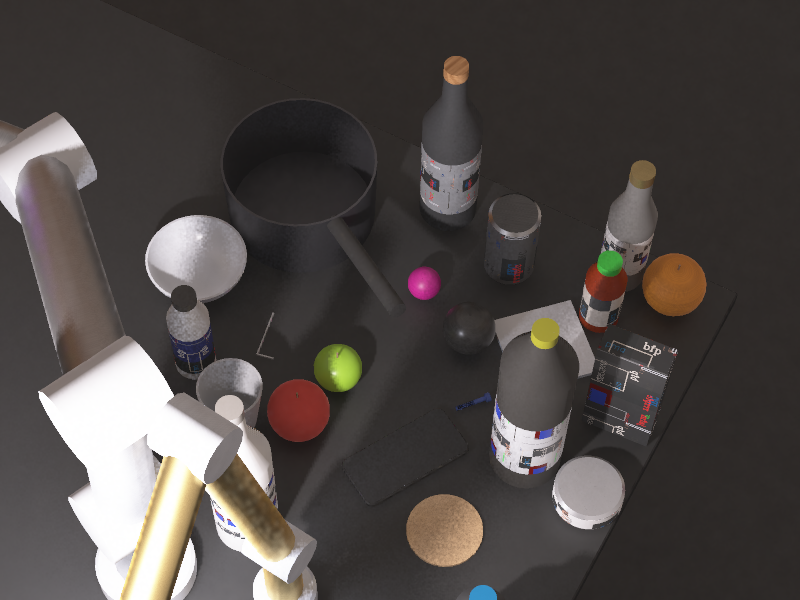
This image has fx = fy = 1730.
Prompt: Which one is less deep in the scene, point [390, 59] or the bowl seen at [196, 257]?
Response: bowl seen at [196, 257]

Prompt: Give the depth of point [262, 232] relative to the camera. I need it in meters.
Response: 2.19

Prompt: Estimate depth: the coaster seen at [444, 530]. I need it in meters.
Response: 2.07

